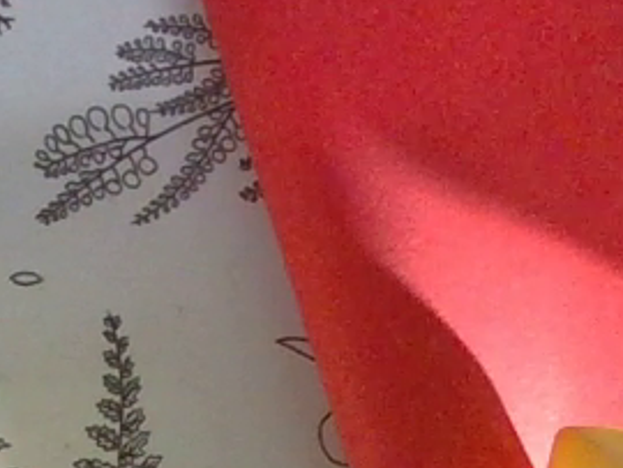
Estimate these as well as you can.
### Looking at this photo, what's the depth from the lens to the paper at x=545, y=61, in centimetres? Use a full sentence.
From where the picture was taken, the paper at x=545, y=61 is about 10.7 centimetres away.

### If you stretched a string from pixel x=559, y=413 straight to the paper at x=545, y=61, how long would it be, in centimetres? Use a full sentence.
The real-world distance between pixel x=559, y=413 and the paper at x=545, y=61 is approximately 4.0 centimetres.

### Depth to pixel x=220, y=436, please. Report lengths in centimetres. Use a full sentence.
Along the camera's viewing axis, pixel x=220, y=436 is 10.2 centimetres out.

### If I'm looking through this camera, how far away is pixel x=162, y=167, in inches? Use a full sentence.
In this image, the depth of pixel x=162, y=167 is roughly 3.9 inches.

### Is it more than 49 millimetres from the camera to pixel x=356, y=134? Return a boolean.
True

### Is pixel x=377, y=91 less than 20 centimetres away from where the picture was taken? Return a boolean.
True

